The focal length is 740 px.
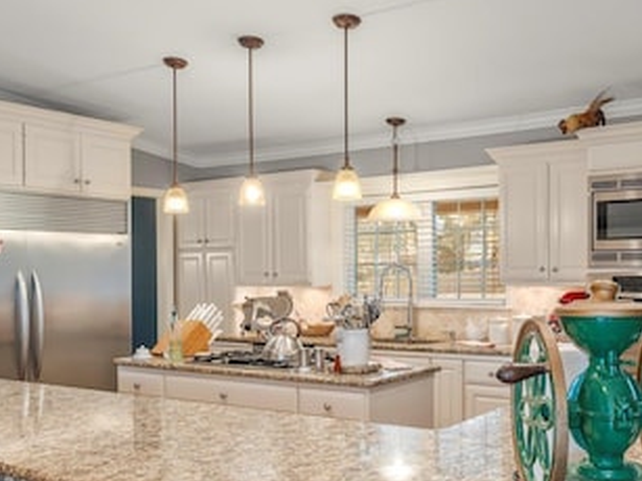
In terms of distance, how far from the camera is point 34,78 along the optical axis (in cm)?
507

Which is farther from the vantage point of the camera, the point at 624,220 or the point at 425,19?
the point at 624,220

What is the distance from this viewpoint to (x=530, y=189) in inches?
202

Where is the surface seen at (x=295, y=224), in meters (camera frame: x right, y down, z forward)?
(-0.20, -0.12, 6.18)

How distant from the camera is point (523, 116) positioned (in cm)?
544

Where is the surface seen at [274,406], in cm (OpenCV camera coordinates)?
(-24, 88, 386)

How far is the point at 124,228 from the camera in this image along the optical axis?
18.4 feet

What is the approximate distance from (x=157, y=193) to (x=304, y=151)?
1.38 metres

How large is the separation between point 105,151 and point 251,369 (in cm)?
234

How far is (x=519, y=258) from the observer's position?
5.19 metres

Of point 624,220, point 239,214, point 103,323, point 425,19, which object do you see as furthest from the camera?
point 239,214

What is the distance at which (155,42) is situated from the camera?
4310mm

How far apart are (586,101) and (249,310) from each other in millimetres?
2962

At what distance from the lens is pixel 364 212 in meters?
6.32

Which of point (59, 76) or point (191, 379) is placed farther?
point (59, 76)

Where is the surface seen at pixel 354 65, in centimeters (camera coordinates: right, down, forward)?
(21, -105, 455)

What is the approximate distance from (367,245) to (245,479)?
4679 mm

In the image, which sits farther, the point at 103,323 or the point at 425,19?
the point at 103,323

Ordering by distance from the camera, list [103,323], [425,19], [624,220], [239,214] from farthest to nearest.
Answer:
[239,214], [103,323], [624,220], [425,19]

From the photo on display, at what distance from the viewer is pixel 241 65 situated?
4644 millimetres

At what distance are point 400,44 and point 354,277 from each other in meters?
2.56

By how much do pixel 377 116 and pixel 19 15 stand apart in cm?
257

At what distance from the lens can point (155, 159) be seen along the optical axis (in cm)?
679
